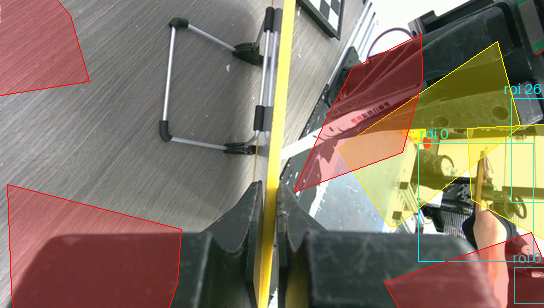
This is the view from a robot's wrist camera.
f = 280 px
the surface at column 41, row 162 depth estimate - 24.8cm.
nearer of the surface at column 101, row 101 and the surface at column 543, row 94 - The surface at column 543, row 94.
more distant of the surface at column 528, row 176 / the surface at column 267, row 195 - The surface at column 528, row 176.
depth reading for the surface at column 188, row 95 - 35.7cm.
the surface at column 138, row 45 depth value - 31.1cm.
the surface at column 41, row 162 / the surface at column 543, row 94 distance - 35.9cm.
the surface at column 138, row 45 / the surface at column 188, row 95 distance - 7.9cm.
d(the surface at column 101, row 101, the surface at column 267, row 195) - 24.5cm.
